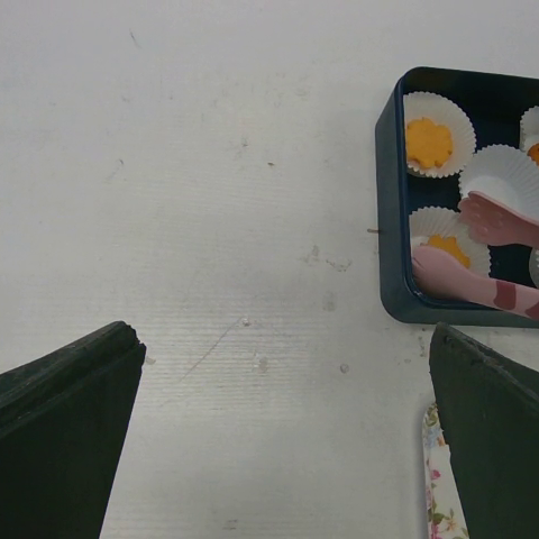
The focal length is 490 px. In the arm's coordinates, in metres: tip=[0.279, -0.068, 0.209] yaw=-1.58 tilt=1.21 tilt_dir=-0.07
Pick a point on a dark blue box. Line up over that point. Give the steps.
Dark blue box: at (493, 98)
Spot straight below the gripper: (249, 388)
Offset right in the picture ≈ 0.188 m
Offset up in the picture ≈ 0.232 m
Picture right, in the arm's axes = (cos(yaw), sin(yaw)) = (cos(-1.58), sin(-1.58)) = (-0.009, -1.000)
Picture up, in the arm's axes = (-sin(yaw), cos(yaw)) = (1.000, -0.009)
Move = offset right × picture right + offset up × picture up = 0.188 × (-0.009, -1.000) + 0.232 × (1.000, -0.009) = (0.230, -0.190) m
New position = tip + move = (0.279, -0.068) + (0.230, -0.190) = (0.509, -0.258) m
Distance to move = √(0.230² + (-0.190)²) = 0.298 m
Already lined up (within 0.02 m)? 0.298 ≥ 0.02, so no
